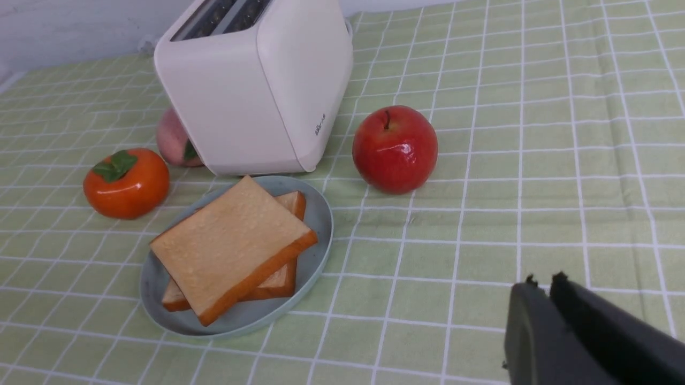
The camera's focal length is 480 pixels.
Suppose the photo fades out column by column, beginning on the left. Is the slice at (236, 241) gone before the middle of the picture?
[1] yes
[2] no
1
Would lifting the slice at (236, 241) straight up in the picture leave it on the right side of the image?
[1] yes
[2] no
2
